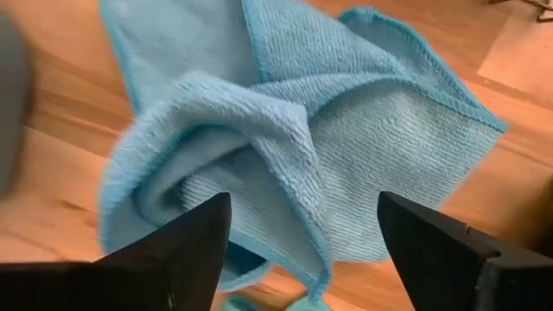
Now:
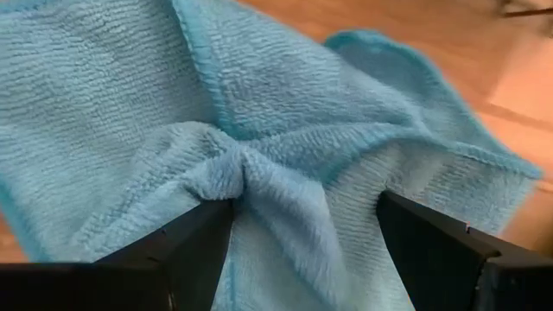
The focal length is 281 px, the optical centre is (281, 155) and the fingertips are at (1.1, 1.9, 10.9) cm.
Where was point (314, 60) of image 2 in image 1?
[327, 28]
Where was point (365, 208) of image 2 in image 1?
[357, 140]
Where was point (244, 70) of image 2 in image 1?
[279, 33]
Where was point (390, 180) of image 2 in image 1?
[380, 122]
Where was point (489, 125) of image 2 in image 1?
[475, 92]
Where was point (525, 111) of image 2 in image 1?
[510, 83]
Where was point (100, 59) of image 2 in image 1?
[194, 22]
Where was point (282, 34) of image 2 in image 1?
[306, 11]
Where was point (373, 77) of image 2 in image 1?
[372, 42]
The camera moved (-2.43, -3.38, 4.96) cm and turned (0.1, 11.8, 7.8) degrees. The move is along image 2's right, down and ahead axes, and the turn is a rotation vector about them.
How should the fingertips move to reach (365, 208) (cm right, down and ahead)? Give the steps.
Same point in image 1: (357, 140)
Lens distortion: small
Corrected for the turn = (357, 140) rotated by (-0.1, -11.8, -7.8) degrees = (295, 135)
Disparity in y = 135 - 208 = -73 px
Pixels from centre = 135 - 155 = -20 px
Depth = (focal length * move down - pixels from centre * move ahead) / disparity = (281 * (-3.38) - (-20) * 4.96) / (-73) = (-949.78 - (-99.2)) / (-73) = -850.58 / (-73) = 11.7 cm
Right of the camera = (x - centre x) * depth / focal length = (365 - 281) * 11.7 / 281 = 3.5 cm
Down from the camera = (y - centre y) * depth / focal length = (208 - 155) * 11.7 / 281 = 2.2 cm
From the fingertips = (right, down, depth) - fingertips = (3.5, 2.2, 11.7) - (1.1, 1.9, 10.9) = (2.4, 0.3, 0.8) cm
Would closing now pinch that exact spot? maybe
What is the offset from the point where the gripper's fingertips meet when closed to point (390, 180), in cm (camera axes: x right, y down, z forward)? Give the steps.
Same point in image 1: (380, 122)
Lens distortion: small
Corrected for the turn = (380, 122) rotated by (-0.1, -11.8, -7.8) degrees = (314, 115)
Disparity in x = 314 - 390 = -76 px
Pixels from centre = 314 - 281 = 33 px
Depth = (focal length * move right - pixels from centre * move ahead) / disparity = (281 * (-2.43) - 33 * 4.96) / (-76) = (-682.83 - 163.68) / (-76) = -846.51 / (-76) = 11.1 cm
Right of the camera = (x - centre x) * depth / focal length = (390 - 281) * 11.1 / 281 = 4.3 cm
Down from the camera = (y - centre y) * depth / focal length = (180 - 155) * 11.1 / 281 = 1.0 cm
From the fingertips = (right, down, depth) - fingertips = (4.3, 1.0, 11.1) - (1.1, 1.9, 10.9) = (3.2, -0.9, 0.2) cm
Would closing now pinch that exact spot? maybe
